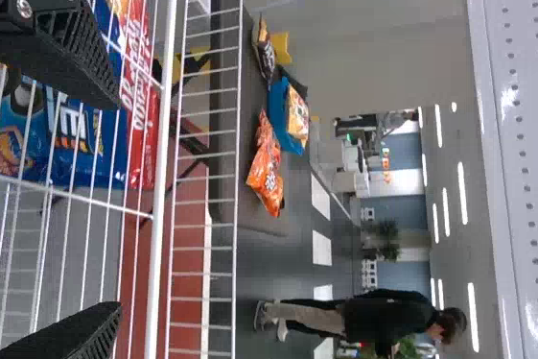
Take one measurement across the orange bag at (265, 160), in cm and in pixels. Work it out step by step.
True span ≈ 33.8 cm
Edges: (265, 112), (265, 206)
Span in pixels = 206 - 112 = 94 px
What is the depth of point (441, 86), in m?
1.805
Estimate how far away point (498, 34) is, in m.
0.360
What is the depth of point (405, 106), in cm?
197.5
